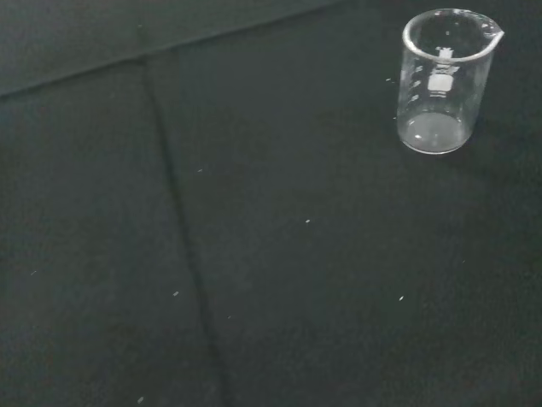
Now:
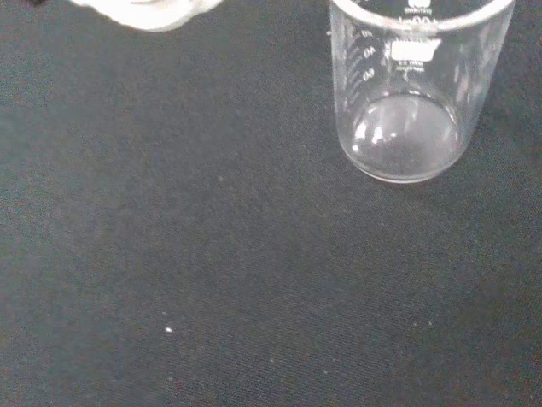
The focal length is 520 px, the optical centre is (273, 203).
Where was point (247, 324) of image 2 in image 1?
[349, 219]
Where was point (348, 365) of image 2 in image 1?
[407, 237]
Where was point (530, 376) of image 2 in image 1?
[505, 241]
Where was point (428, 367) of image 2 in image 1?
[450, 237]
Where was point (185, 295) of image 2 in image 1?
[313, 206]
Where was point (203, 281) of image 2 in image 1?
[322, 200]
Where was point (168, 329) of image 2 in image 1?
[305, 221]
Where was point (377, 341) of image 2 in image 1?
[423, 227]
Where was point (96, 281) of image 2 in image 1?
[261, 199]
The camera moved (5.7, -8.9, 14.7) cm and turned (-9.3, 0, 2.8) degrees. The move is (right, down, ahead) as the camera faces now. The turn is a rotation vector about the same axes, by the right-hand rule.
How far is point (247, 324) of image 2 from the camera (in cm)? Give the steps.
Same point in image 1: (349, 219)
Lens distortion: small
Corrected for the turn = (349, 219) rotated by (9.3, 0, -2.8) degrees = (348, 130)
Disparity in y = 130 - 324 = -194 px
Pixels from centre = 130 - 203 = -73 px
Depth = (focal length * move down - pixels from centre * move ahead) / disparity = (520 * (-8.9) - (-73) * 14.7) / (-194) = (-4628 - (-1073.1)) / (-194) = -3554.9 / (-194) = 18.3 cm
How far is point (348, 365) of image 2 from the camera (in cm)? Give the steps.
Same point in image 1: (407, 237)
Lens distortion: small
Corrected for the turn = (407, 237) rotated by (9.3, 0, -2.8) degrees = (407, 146)
Disparity in y = 146 - 365 = -219 px
Pixels from centre = 146 - 203 = -57 px
Depth = (focal length * move down - pixels from centre * move ahead) / disparity = (520 * (-8.9) - (-57) * 14.7) / (-219) = (-4628 - (-837.9)) / (-219) = -3790.1 / (-219) = 17.3 cm
